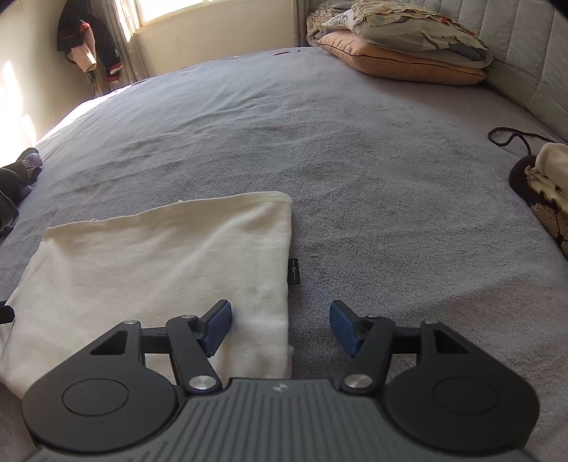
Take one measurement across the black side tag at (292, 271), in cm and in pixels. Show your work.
True size ≈ 1.9 cm
Edges: (291, 258), (294, 284)
Size in the image = √((294 − 291)² + (284 − 258)²) = 26 px
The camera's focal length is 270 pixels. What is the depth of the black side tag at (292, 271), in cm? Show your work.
Depth = focal length × true size ÷ size in the image = 270 × 1.9 ÷ 26 = 19.7 cm
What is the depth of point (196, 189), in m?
0.298
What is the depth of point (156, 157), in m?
0.380
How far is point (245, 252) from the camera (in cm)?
19.9
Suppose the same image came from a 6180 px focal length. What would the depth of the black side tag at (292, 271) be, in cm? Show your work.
Depth = focal length × true size ÷ size in the image = 6180 × 1.9 ÷ 26 = 451.6 cm
